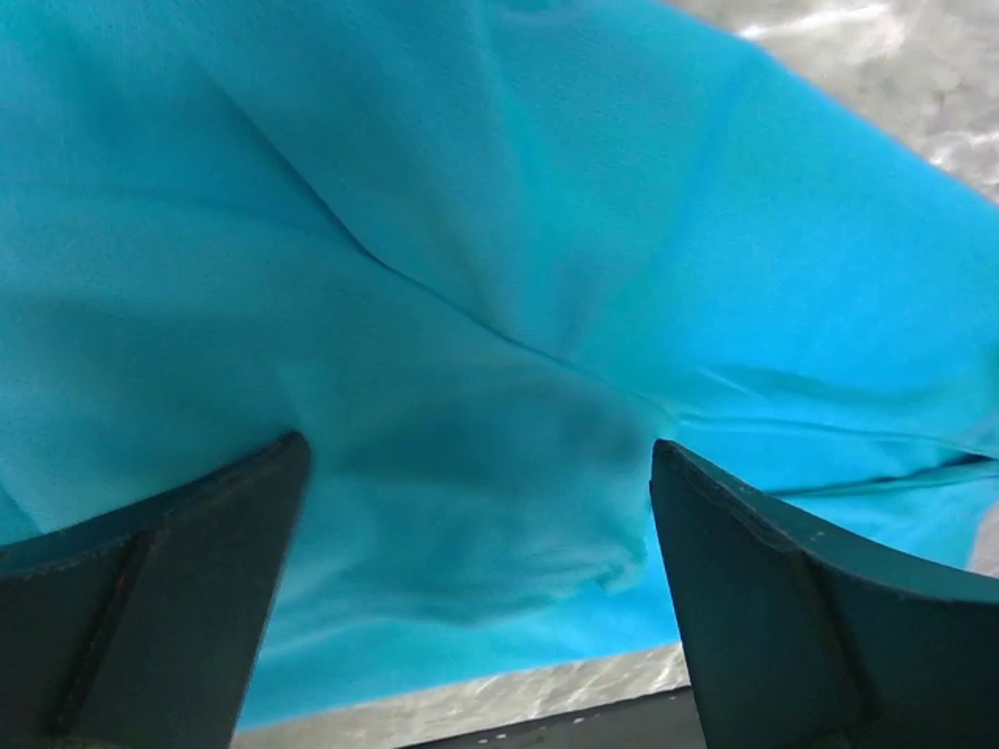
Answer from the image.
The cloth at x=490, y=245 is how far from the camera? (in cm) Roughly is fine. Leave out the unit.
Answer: 14
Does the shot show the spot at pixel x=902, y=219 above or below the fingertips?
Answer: above
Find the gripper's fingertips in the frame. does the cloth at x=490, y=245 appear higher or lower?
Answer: higher
